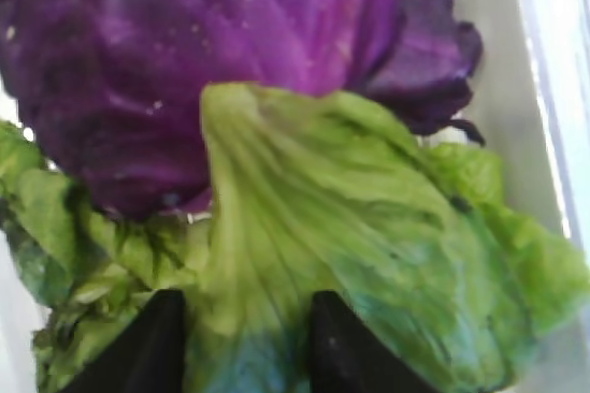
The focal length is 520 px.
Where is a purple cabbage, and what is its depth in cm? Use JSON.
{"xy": [111, 37], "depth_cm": 9.6}
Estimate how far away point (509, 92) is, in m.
0.116
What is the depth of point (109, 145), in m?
0.101
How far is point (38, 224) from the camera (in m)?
0.118
